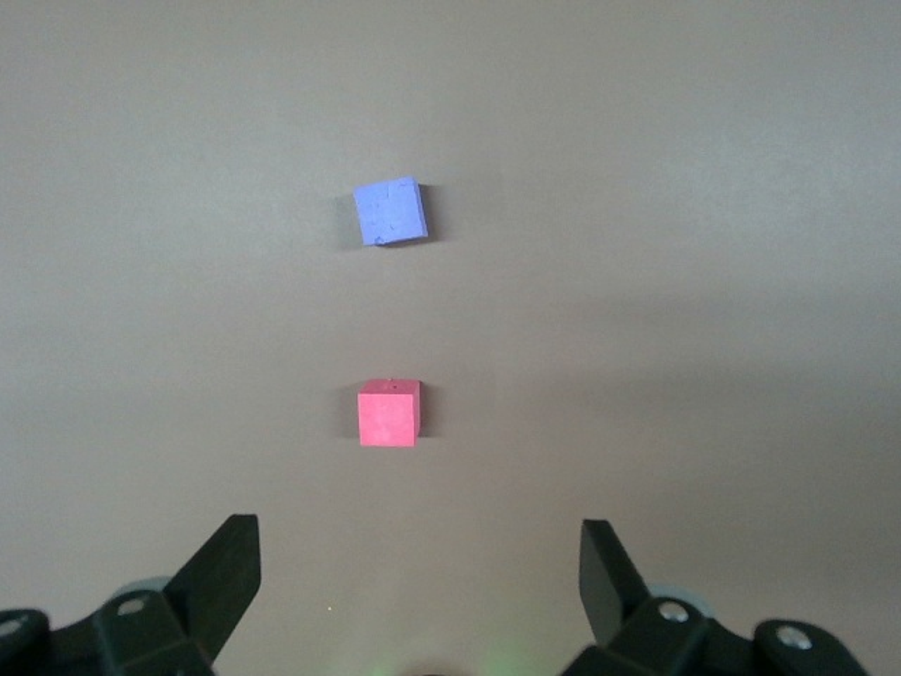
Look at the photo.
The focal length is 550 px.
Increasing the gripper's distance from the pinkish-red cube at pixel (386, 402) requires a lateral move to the right.
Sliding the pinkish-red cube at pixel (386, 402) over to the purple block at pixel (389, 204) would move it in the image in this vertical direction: up.
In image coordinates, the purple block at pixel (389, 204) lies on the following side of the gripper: left.
